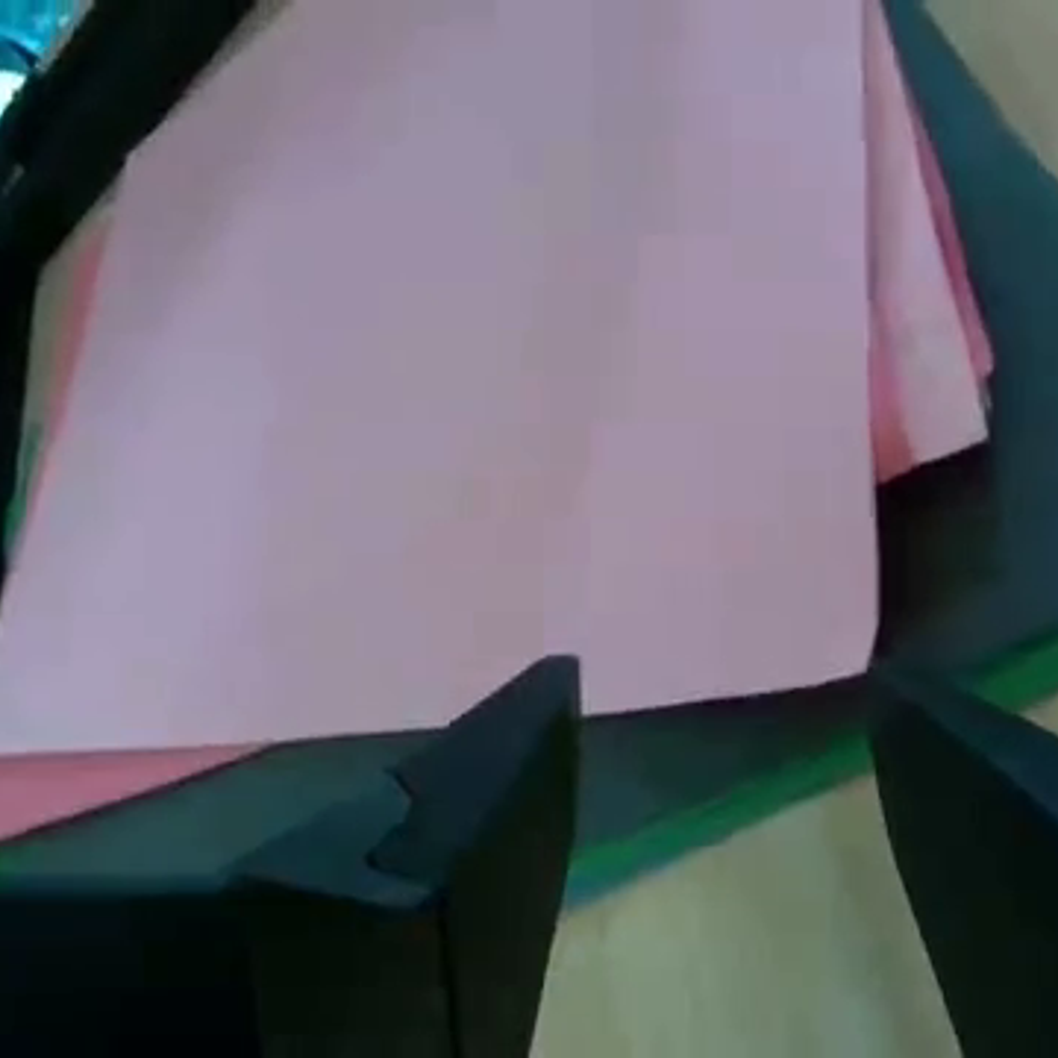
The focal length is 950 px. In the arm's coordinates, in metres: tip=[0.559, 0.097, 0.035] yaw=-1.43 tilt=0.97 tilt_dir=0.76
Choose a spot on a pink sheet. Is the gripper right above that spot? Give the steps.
Pink sheet: at (27, 792)
Spot straight below the gripper: (833, 732)
Gap right in the picture ≈ -0.239 m
Gap up in the picture ≈ 0.011 m (as if seen from straight overhead; perspective puts the point's pixel below the landing spot)
Picture right, in the arm's axes = (cos(yaw), sin(yaw)) = (cos(-1.43), sin(-1.43)) = (0.140, -0.990)
Picture up, in the arm's axes = (-sin(yaw), cos(yaw)) = (0.990, 0.140)
Move = gap right × picture right + gap up × picture up = -0.239 × (0.140, -0.990) + 0.011 × (0.990, 0.140) = (-0.023, 0.238) m
Target = tip + move = (0.559, 0.097) + (-0.023, 0.238) = (0.536, 0.335) m
Distance to move = √((-0.023)² + 0.238²) = 0.239 m
Lined up (within 0.02 m)? 0.239 ≥ 0.02, so no
